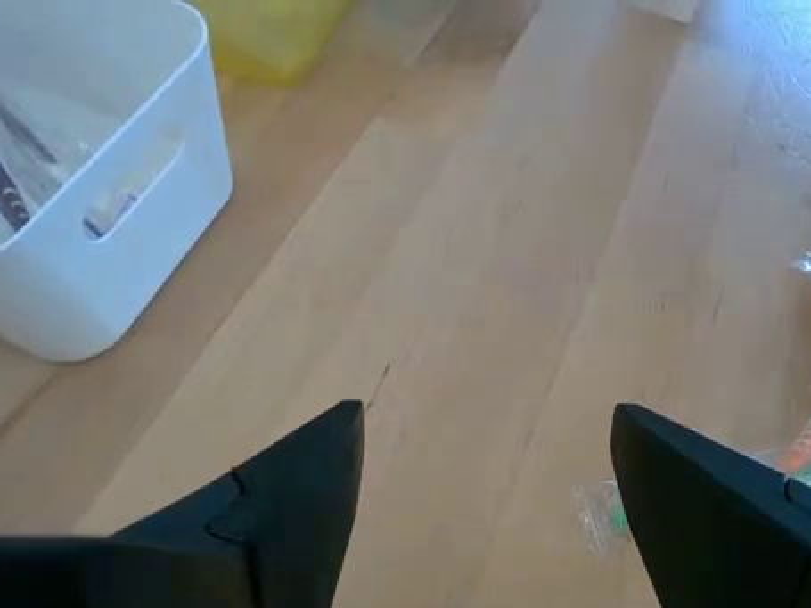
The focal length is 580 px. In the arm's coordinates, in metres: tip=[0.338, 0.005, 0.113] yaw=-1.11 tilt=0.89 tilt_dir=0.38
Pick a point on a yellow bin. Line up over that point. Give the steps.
Yellow bin: at (271, 34)
Spot straight below the gripper: (430, 546)
Gap right in the image ≈ -0.087 m
Gap up in the image ≈ 0.248 m
Image right, in the arm's axes = (cos(yaw), sin(yaw)) = (cos(-1.11), sin(-1.11)) = (0.445, -0.896)
Image up, in the arm's axes = (-sin(yaw), cos(yaw)) = (0.896, 0.445)
Move = gap right * image right + gap up * image up = -0.087 * (0.445, -0.896) + 0.248 * (0.896, 0.445) = (0.183, 0.188) m
Goal = tip + move = (0.338, 0.005) + (0.183, 0.188) = (0.521, 0.193) m
Distance to move = sqrt(0.183^2 + 0.188^2) = 0.262 m
Lined up before the move (within 0.02 m)? 0.262 >= 0.02, so no
